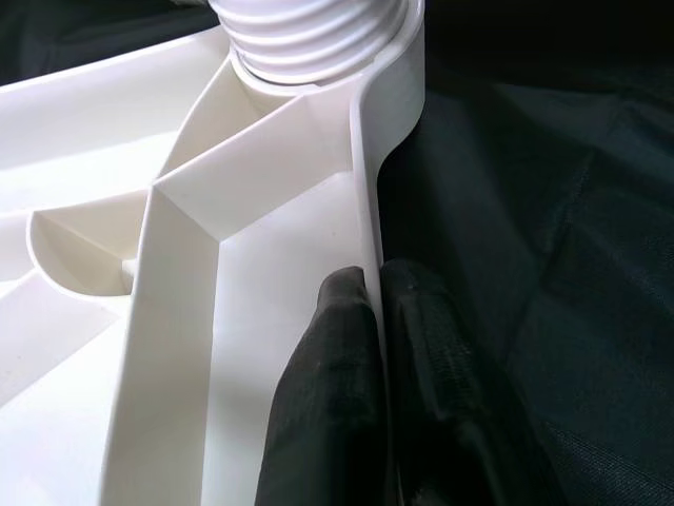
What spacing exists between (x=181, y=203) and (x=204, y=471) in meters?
0.08

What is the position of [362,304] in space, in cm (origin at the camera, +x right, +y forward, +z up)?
(0.4, 7.1, -0.9)

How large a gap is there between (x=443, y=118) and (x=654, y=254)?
0.07 m

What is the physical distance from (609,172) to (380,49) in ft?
0.24

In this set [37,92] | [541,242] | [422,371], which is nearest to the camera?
[422,371]

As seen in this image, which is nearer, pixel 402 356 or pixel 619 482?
pixel 402 356

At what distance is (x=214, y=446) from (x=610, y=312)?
0.11 metres

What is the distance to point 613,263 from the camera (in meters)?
0.11

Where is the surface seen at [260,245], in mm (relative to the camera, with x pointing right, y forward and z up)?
(-28, 147, 3)

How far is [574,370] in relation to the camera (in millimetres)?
102

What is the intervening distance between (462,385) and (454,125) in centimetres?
10.4

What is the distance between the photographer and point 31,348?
14.5cm

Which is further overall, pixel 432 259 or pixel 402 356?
pixel 432 259

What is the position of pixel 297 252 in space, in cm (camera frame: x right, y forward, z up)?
(-1.4, 14.0, 0.0)

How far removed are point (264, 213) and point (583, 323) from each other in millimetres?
103

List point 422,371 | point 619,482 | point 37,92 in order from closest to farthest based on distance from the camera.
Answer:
point 422,371 → point 619,482 → point 37,92

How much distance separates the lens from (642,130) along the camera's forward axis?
0.417 feet

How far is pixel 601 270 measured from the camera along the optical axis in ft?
0.36

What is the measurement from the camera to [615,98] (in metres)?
0.13

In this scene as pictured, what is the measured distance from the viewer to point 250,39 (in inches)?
4.34

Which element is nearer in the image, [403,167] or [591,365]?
[591,365]

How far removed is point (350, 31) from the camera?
0.11m

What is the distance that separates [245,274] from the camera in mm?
144
